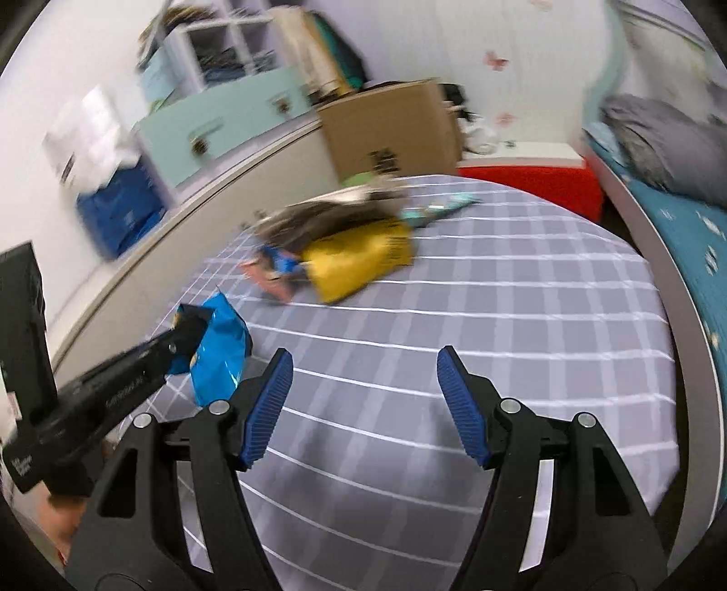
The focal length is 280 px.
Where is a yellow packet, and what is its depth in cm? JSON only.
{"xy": [344, 261], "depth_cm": 23.0}
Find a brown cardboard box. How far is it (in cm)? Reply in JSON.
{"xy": [397, 128], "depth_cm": 90.2}
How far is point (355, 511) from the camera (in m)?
0.116
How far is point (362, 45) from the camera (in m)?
1.161
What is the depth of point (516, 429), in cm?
6.2
